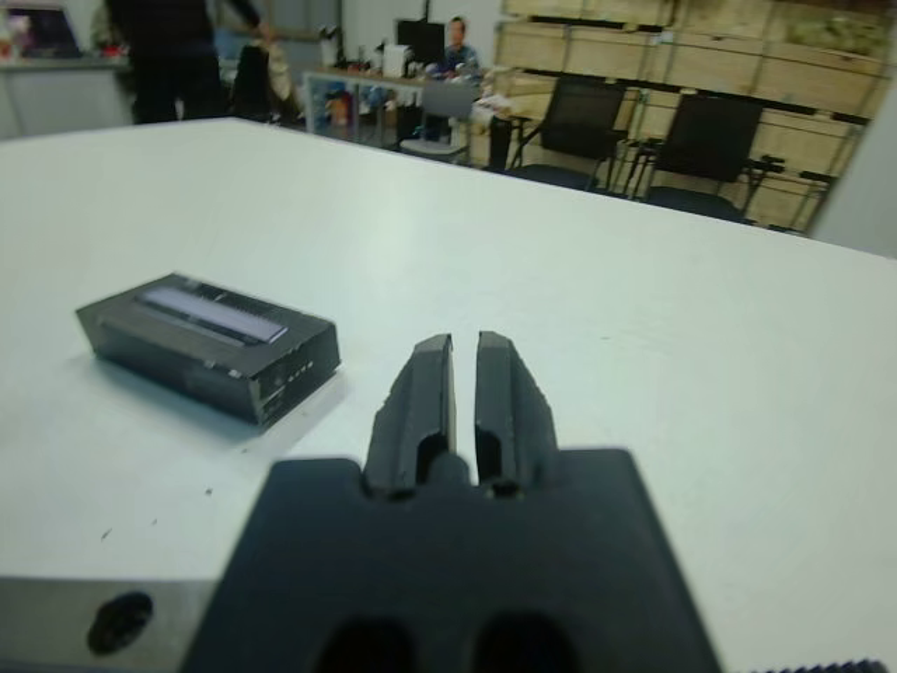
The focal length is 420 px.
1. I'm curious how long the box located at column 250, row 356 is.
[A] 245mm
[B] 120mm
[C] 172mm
B
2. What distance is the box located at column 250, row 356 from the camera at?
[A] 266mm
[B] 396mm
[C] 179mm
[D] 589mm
C
